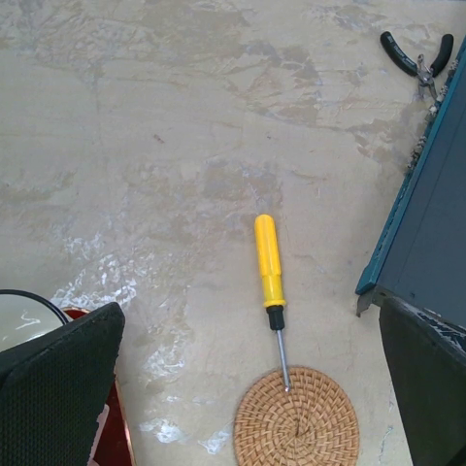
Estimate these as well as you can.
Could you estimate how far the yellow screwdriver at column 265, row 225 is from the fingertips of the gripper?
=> About 215 mm
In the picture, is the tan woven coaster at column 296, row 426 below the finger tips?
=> Yes
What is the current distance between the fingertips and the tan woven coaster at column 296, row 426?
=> About 210 mm
